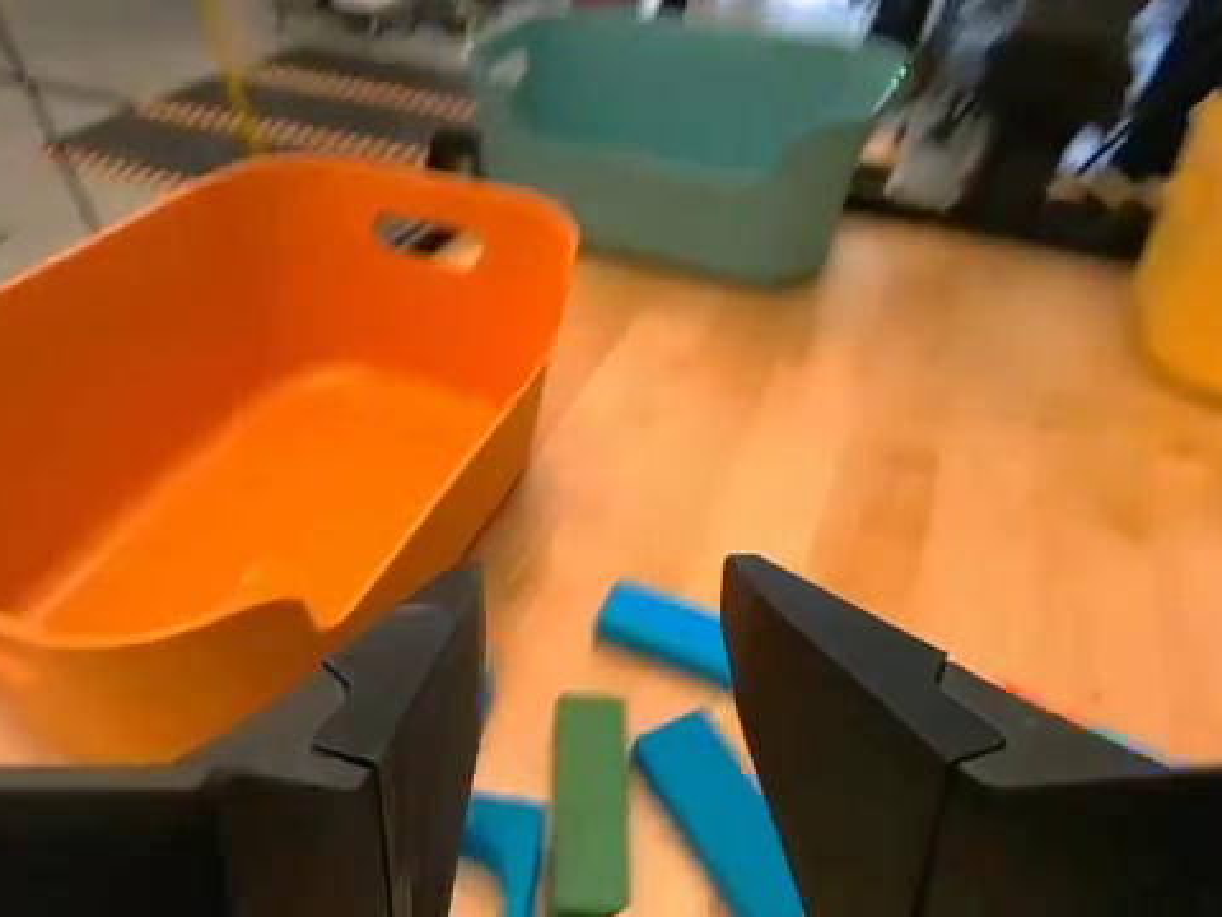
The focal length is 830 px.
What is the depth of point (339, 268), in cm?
43.7
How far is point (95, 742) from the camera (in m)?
0.251
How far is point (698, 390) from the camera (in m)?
0.463
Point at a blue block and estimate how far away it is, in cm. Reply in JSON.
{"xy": [655, 625], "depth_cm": 32.5}
